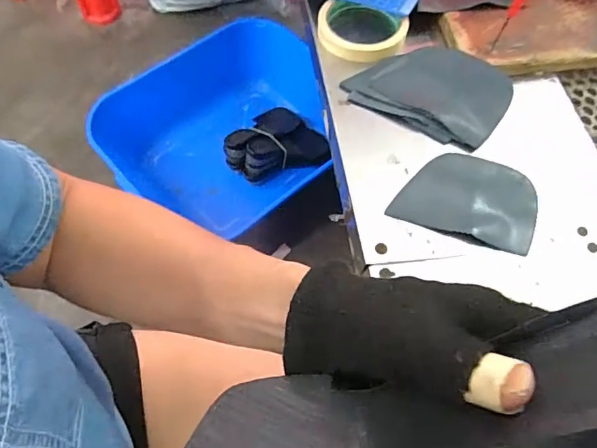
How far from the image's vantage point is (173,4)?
5.118ft

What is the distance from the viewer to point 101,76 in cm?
154.1

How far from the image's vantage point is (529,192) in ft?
1.331

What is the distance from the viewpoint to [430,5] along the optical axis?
498mm

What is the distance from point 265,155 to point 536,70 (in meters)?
0.788

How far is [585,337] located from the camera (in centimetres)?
15.9

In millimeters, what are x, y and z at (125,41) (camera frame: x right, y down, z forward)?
(-542, -573, 1474)

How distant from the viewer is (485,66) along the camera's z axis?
464 mm

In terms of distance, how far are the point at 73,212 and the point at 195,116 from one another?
111.9 cm

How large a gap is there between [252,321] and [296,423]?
0.204ft

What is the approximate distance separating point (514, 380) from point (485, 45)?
1.350ft

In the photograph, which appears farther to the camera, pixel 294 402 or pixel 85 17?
pixel 85 17

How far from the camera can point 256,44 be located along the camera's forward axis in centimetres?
131.2

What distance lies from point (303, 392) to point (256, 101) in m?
1.265

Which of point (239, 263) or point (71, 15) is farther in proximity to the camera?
point (71, 15)

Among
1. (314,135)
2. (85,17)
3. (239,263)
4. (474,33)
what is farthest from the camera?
(85,17)

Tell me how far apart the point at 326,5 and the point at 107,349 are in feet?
1.359

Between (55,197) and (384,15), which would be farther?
(384,15)

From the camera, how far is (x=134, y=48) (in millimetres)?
1490

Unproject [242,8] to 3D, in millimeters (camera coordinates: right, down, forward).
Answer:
(-195, -752, 1640)

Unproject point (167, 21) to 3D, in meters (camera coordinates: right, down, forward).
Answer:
(-0.438, -0.678, 1.574)

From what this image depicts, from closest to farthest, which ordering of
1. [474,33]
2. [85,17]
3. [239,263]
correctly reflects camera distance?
[239,263]
[474,33]
[85,17]

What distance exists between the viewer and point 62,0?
1542mm
